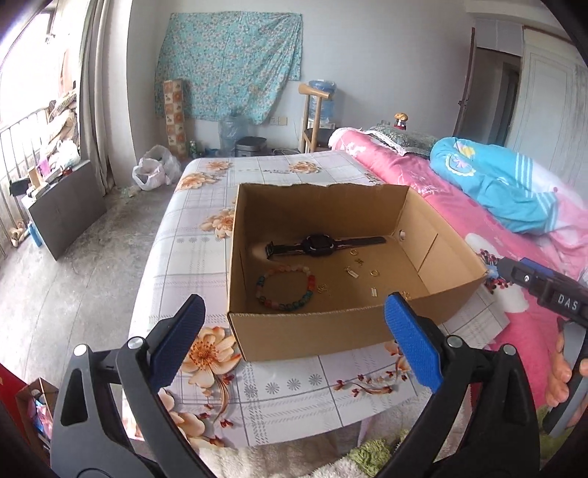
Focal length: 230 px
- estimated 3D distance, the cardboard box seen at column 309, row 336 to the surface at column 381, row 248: 26.4 centimeters
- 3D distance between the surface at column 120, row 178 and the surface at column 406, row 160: 197.9 centimeters
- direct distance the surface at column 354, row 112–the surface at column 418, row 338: 243.7 centimeters
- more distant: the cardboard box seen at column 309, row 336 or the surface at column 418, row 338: the cardboard box seen at column 309, row 336
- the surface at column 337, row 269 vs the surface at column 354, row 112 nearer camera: the surface at column 337, row 269
